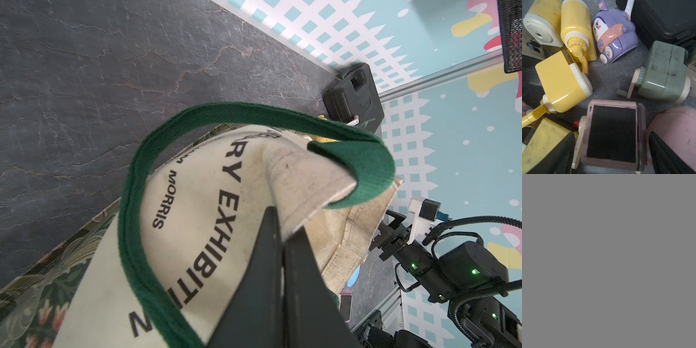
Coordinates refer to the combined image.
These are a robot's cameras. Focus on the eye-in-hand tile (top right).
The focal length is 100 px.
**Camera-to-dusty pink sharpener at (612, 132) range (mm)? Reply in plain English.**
Depth: 90 mm.

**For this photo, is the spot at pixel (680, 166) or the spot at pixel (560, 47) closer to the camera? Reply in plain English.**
That's the spot at pixel (680, 166).

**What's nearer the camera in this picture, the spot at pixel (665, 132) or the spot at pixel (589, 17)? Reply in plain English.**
Looks like the spot at pixel (665, 132).

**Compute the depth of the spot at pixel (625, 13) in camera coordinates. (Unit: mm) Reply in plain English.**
Roughly 175 mm from the viewpoint.

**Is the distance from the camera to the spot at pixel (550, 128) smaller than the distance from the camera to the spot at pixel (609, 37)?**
yep

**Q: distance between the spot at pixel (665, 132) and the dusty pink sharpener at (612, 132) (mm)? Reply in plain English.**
That's roughly 61 mm.

